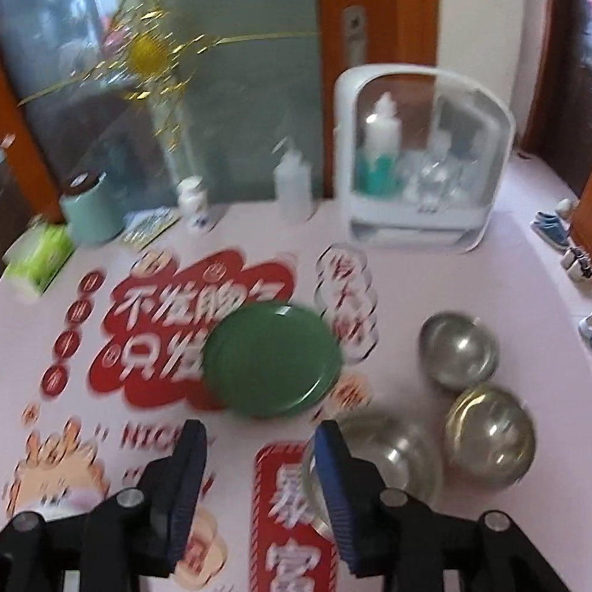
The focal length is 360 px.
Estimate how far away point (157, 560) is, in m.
0.066
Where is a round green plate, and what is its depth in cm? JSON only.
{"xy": [273, 359], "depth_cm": 47.4}
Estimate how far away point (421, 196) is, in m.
0.468
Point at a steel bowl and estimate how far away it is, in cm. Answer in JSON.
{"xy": [458, 351], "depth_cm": 41.0}
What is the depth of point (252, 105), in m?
0.551
